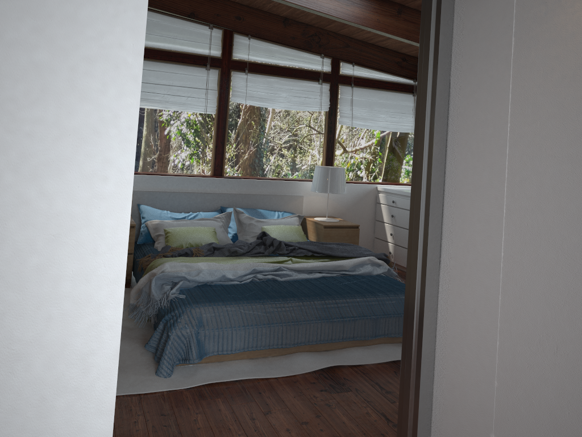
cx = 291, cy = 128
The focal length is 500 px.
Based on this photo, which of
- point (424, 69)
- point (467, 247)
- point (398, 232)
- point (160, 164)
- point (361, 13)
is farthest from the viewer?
point (398, 232)

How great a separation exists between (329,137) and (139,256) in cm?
263

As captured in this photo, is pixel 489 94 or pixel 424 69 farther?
pixel 424 69

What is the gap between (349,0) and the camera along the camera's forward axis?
4.57m

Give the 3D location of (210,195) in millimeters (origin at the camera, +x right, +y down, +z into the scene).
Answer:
(-851, 709, 5247)

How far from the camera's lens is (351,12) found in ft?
15.0

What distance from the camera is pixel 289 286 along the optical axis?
3497 mm

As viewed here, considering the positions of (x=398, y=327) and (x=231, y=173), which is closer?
(x=398, y=327)

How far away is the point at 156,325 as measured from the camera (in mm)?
3140

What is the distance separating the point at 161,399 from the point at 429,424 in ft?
4.97

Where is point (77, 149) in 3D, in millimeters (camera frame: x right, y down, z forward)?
(-233, 23, 540)

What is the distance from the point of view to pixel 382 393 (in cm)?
265

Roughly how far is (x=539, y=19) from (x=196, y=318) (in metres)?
2.43

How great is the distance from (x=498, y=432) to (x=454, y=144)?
74 centimetres

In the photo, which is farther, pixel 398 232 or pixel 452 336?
pixel 398 232

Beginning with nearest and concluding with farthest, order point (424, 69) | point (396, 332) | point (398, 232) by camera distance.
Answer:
point (424, 69) → point (396, 332) → point (398, 232)

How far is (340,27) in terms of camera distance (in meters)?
5.83

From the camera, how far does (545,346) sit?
3.70ft

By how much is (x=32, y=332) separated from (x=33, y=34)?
0.31m

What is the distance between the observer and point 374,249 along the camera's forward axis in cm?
603

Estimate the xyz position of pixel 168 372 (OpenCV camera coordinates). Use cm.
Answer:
(-65, 131, 265)

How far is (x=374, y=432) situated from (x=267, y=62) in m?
4.06

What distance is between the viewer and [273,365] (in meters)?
2.89
